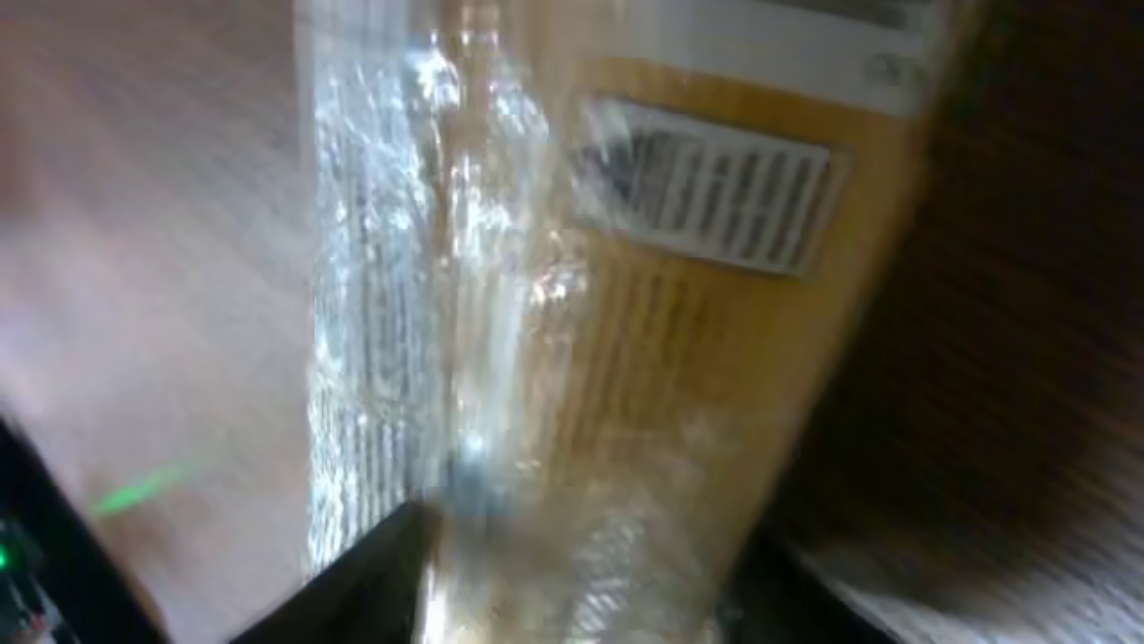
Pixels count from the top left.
Would you mind estimating how wide the white barcode label @ (717, 188) is? Use millimeters. Leave out the unit.
14
How much does the white barcode label @ (717, 188) measure along its longest side? Use millimeters. Leave out the unit.
28
